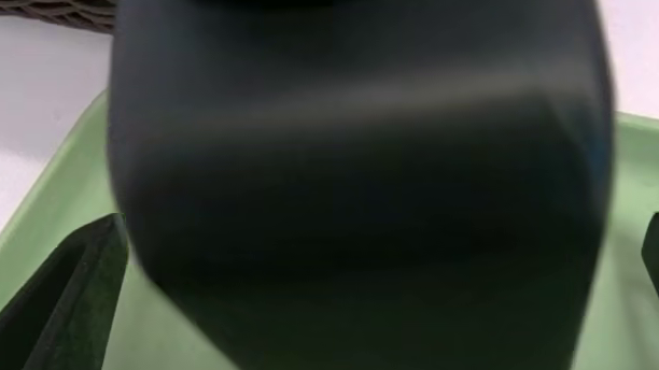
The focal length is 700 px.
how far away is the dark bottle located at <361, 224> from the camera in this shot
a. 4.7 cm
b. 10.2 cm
a
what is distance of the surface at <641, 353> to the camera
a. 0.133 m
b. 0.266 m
a
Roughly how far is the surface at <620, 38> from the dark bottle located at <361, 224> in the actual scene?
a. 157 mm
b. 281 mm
a
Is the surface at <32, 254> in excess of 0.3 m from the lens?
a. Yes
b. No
b
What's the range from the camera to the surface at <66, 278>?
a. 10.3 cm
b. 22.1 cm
a
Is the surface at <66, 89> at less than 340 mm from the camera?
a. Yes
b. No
a
